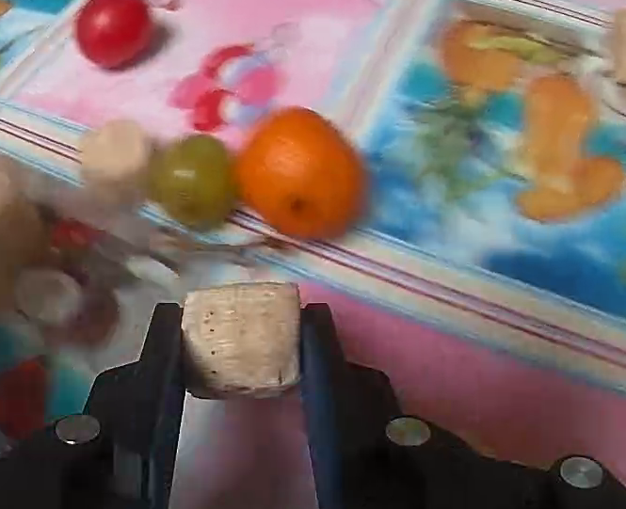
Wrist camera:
> Tell me which of the surface at (612, 88) and the surface at (19, 487) is more distant from the lens.
The surface at (612, 88)
> Quick one: depth of the surface at (379, 116) in metres? Round it.
0.19 m
> What is the direct line distance between the surface at (572, 394) and the surface at (25, 325) in metres? Round it.
0.15 m
> what is distance of the surface at (572, 394) to the camera
Use metres. Round it.
0.14 m
